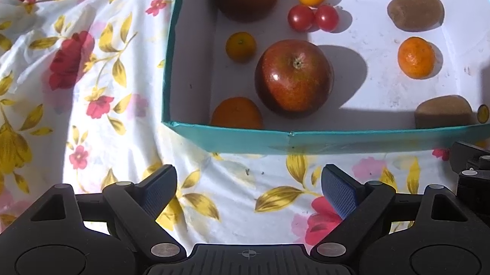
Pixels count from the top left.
Hey, how wide's the dark apple at (294, 72) in millimetres?
=> 68
Find the distance between the dark apple at (294, 72) and the flowered cloth at (53, 74). Give it in millimetres.
=> 304
